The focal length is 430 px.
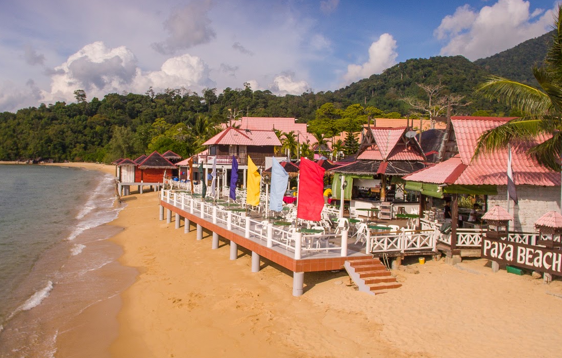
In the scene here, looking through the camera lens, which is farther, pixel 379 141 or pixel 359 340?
pixel 379 141

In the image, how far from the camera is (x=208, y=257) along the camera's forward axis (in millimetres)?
17866

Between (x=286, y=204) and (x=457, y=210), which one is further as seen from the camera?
(x=286, y=204)

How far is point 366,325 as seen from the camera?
1027cm

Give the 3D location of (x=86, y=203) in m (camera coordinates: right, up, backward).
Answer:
(-19.57, -2.43, -42.49)

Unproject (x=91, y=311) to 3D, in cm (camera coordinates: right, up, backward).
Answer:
(-578, -401, -1310)

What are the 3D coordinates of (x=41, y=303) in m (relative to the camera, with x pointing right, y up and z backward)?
(-7.78, -4.02, -13.90)

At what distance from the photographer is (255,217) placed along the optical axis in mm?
19400

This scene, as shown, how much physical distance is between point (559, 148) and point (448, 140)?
3.88 metres

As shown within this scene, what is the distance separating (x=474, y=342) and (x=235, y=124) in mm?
43846

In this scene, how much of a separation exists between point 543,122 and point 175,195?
18.1m

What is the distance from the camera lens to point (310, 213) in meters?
12.7

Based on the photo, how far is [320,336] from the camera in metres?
9.98

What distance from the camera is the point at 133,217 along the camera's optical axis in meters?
30.8

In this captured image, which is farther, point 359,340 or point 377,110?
point 377,110

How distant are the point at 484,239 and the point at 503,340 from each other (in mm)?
4766

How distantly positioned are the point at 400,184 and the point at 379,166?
121 inches

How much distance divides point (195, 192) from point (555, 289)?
2153cm

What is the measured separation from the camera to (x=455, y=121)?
52.4 feet

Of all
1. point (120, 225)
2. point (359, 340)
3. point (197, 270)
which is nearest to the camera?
point (359, 340)

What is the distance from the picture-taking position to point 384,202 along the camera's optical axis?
17609mm

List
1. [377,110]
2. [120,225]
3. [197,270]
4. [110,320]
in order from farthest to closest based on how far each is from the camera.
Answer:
1. [377,110]
2. [120,225]
3. [197,270]
4. [110,320]

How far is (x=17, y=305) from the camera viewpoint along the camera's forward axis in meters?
13.8
